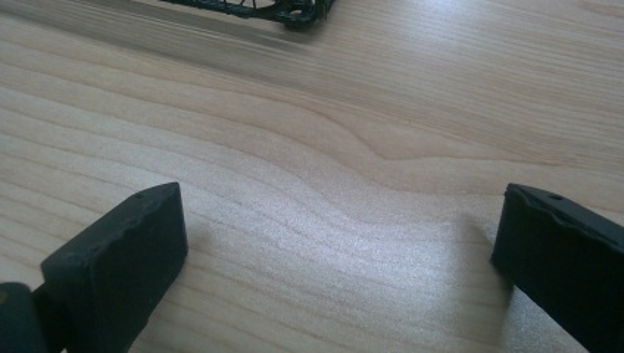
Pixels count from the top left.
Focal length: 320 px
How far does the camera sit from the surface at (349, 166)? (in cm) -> Roughly 11 cm.
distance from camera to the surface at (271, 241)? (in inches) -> Roughly 4 in.
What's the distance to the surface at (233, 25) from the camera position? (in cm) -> Roughly 14 cm.
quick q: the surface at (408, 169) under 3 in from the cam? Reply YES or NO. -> NO.
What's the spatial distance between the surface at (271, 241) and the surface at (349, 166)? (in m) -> Roughly 0.04 m.
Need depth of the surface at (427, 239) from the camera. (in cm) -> Roughly 10 cm.
